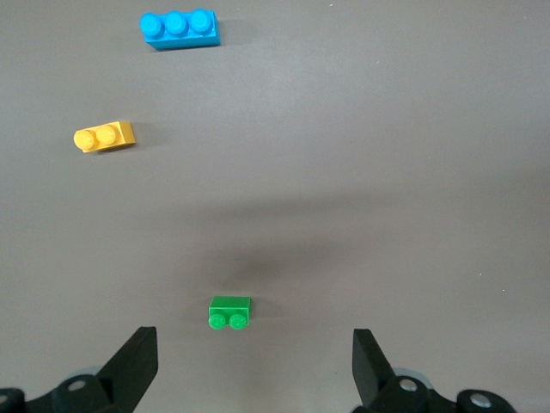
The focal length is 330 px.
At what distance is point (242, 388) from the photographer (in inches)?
24.56

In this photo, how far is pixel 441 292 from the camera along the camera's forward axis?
0.576 meters

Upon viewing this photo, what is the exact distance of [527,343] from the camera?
0.605 metres

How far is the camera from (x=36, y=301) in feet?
1.879

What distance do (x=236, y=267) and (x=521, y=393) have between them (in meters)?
0.597

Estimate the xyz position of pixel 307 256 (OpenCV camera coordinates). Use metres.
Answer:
(0.049, 0.078, 0.556)

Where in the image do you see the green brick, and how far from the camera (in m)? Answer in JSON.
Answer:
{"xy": [229, 311], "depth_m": 0.533}

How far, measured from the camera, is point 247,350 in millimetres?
602

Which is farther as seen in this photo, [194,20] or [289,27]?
[289,27]

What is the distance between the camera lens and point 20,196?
1.721 feet

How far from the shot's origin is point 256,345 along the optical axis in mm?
599

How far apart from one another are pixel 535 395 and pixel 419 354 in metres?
0.249

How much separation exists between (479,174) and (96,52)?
1.985 feet

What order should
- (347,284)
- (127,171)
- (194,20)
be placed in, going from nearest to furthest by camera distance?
1. (194,20)
2. (127,171)
3. (347,284)

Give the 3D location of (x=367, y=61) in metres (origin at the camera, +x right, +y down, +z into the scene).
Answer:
(0.130, -0.215, 0.480)

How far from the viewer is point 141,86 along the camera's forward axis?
48.5 centimetres

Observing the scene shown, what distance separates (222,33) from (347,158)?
25.7cm

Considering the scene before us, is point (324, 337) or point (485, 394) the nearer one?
point (485, 394)
